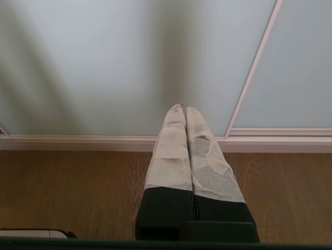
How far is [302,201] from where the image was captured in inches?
32.50

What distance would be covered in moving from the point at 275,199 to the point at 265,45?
22.31 inches

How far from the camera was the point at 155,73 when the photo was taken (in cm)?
60.6

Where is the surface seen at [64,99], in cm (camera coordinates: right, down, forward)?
(-31.1, -7.8, 68.2)

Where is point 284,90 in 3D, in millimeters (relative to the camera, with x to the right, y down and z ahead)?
(357, -104, 672)

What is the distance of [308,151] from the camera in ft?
3.065

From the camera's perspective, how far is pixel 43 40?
1.706 ft

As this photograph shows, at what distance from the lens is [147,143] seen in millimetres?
868

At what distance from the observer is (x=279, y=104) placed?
2.377 feet

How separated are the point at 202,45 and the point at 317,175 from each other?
0.742 m

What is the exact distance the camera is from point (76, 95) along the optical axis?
2.194 ft

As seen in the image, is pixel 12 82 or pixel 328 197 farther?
pixel 328 197

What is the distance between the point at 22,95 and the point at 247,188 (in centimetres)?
82.5

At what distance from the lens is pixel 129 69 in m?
0.595

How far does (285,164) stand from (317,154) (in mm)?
167

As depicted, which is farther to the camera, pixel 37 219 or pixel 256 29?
pixel 37 219
